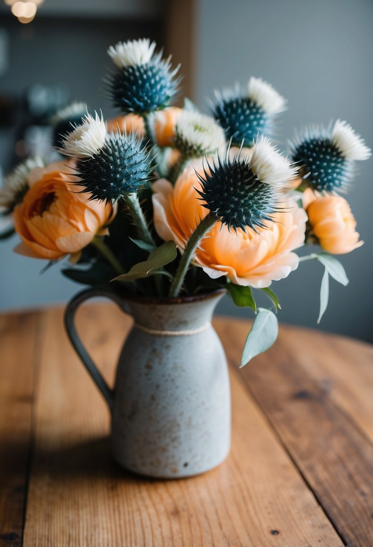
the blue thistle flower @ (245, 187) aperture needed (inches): 2.6
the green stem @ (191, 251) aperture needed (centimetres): 0.9
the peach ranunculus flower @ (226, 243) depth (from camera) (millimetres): 706
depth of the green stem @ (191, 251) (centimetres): 72.3
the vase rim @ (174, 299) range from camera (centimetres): 78.0
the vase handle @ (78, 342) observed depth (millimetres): 870
